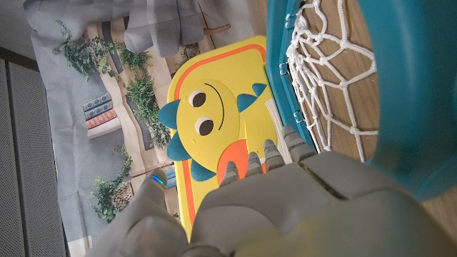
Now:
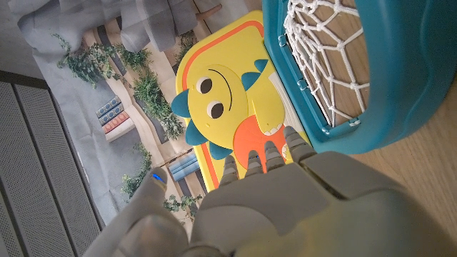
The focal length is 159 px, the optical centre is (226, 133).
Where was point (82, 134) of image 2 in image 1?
[63, 125]
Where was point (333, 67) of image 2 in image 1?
[332, 105]
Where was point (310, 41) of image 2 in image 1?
[312, 74]
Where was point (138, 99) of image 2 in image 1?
[129, 100]
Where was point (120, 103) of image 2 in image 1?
[110, 100]
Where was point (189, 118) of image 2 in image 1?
[175, 130]
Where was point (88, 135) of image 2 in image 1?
[69, 128]
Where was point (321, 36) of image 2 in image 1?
[323, 70]
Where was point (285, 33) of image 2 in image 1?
[286, 62]
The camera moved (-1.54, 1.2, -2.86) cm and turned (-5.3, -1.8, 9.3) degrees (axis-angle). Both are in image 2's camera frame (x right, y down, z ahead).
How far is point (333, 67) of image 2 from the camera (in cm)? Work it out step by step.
In image 1: (332, 105)
Lens distortion: small, but non-square pixels can throw off triangulation
Estimated depth ≈ 22.5 cm
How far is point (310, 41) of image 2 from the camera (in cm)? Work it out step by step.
In image 1: (312, 74)
Lens distortion: small, but non-square pixels can throw off triangulation
Estimated depth ≈ 24.7 cm
